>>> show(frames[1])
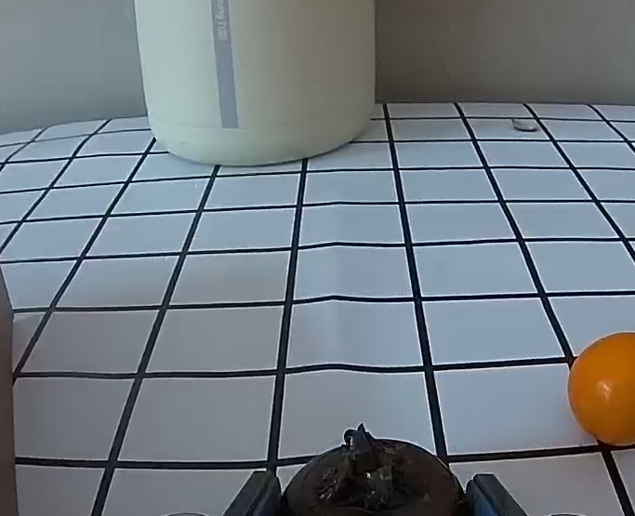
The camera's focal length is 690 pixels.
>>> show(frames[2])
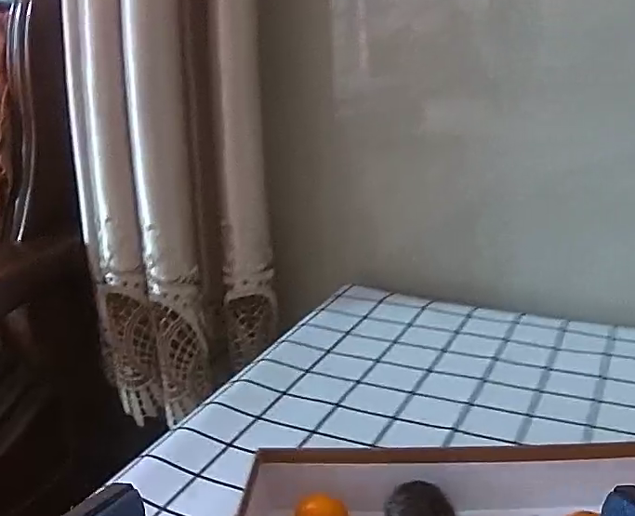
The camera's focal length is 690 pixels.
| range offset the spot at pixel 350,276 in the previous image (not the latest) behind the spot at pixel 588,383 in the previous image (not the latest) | 9.4 centimeters |
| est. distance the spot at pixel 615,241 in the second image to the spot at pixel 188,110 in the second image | 44.4 centimeters |
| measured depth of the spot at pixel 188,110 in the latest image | 68.9 centimeters |
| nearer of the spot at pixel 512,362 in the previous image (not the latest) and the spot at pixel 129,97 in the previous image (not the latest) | the spot at pixel 512,362 in the previous image (not the latest) |
